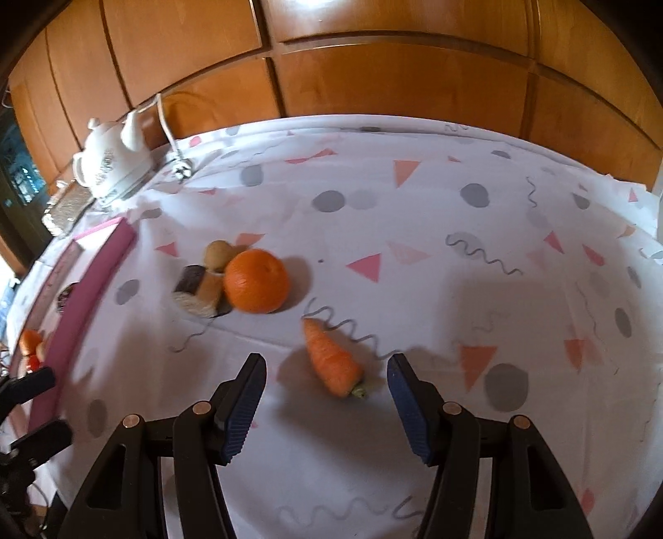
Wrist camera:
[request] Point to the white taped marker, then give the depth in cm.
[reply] I don't see any white taped marker in this image.
